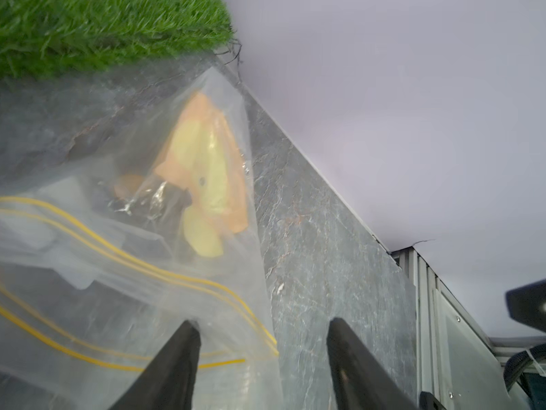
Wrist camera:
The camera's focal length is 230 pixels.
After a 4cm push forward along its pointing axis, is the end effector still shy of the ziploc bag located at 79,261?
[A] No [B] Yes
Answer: [B] Yes
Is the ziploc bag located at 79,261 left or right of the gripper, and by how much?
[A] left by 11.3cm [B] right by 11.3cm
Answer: [A] left by 11.3cm
